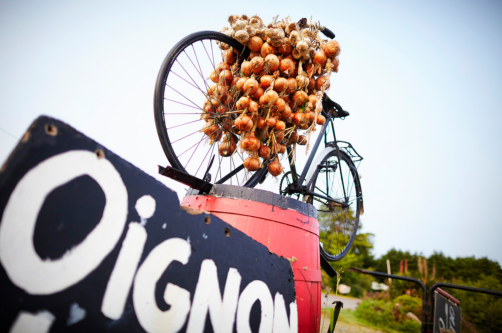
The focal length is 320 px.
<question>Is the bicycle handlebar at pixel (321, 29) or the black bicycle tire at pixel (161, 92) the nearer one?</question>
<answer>the black bicycle tire</answer>
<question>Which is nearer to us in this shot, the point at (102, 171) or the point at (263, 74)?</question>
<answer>the point at (102, 171)</answer>
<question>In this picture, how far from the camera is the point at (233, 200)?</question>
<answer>approximately 1.24m</answer>
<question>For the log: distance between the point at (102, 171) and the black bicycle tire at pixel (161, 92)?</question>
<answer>approximately 0.59m</answer>
